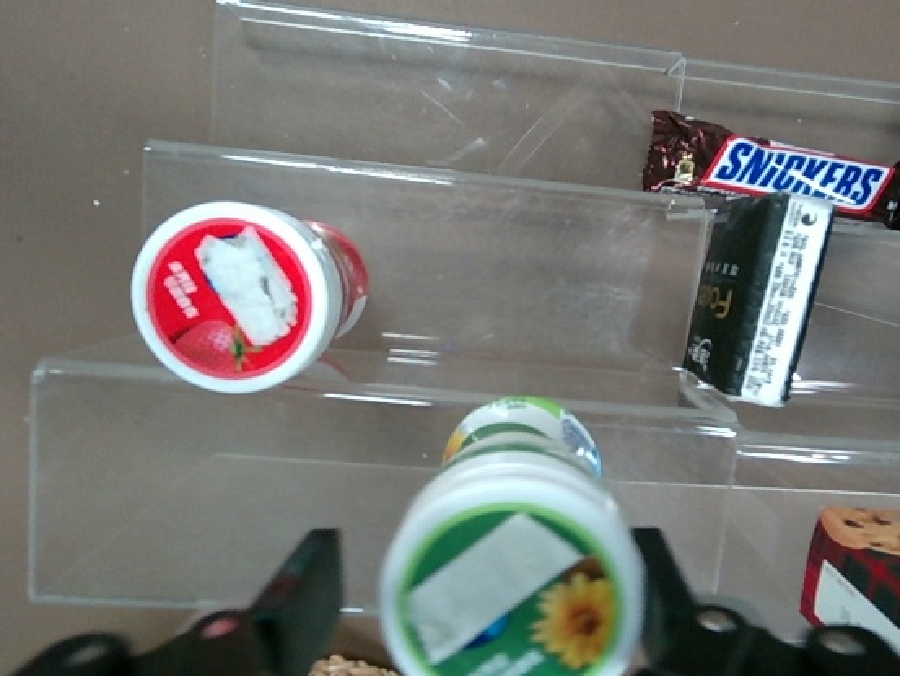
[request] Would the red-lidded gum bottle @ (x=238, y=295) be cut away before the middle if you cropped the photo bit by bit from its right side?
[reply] no
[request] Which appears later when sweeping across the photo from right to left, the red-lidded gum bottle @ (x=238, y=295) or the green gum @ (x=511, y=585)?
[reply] the red-lidded gum bottle
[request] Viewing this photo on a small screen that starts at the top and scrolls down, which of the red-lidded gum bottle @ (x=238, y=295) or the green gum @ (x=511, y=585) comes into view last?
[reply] the green gum
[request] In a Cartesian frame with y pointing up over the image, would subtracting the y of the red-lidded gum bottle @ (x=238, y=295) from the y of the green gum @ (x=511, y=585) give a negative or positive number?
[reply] negative
